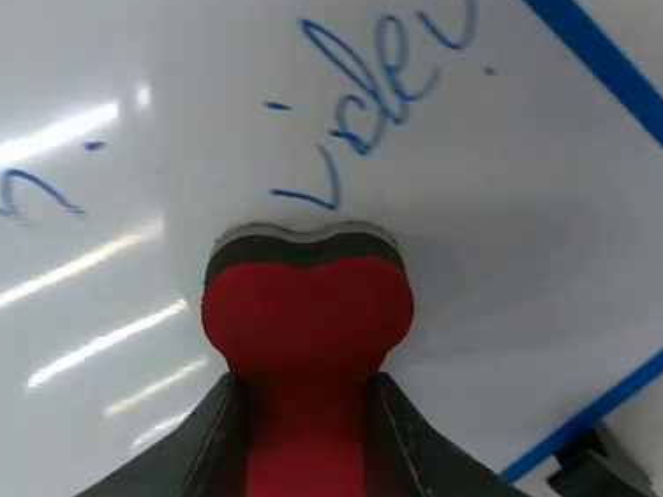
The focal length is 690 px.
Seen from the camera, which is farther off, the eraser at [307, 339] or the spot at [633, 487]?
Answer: The spot at [633, 487]
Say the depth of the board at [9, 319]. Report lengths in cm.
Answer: 14.6 cm
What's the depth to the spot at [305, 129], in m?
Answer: 0.129 m
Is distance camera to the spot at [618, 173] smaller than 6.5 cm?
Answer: Nope
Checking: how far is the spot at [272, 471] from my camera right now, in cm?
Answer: 15.0 cm
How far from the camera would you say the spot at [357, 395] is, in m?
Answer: 0.144 m
